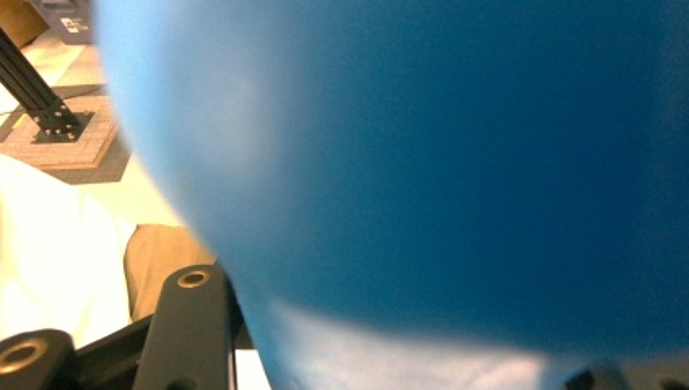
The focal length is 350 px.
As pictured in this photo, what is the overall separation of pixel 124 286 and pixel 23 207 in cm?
11.7

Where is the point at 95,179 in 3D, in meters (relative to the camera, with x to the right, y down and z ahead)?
(-0.844, -0.050, 1.190)

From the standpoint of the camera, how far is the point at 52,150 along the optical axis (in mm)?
1275

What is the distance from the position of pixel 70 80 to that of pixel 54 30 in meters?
0.393

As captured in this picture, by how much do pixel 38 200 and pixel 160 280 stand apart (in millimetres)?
138

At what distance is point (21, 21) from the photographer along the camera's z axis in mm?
1685

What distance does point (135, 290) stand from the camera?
34.6 cm

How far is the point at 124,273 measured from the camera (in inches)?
13.71

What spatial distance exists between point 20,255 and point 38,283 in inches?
1.19

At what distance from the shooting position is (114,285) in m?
0.335

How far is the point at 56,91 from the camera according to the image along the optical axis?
149.5 cm

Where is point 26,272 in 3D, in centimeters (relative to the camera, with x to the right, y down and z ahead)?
(-26.6, 6.5, 29.5)

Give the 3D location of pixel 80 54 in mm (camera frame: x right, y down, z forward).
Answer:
(-1271, -675, 1690)

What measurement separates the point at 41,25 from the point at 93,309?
2171mm

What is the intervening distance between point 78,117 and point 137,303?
1401 mm

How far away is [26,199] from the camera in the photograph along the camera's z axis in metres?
0.335

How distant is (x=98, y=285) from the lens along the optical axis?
32.6 cm

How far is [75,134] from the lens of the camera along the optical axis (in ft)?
4.354
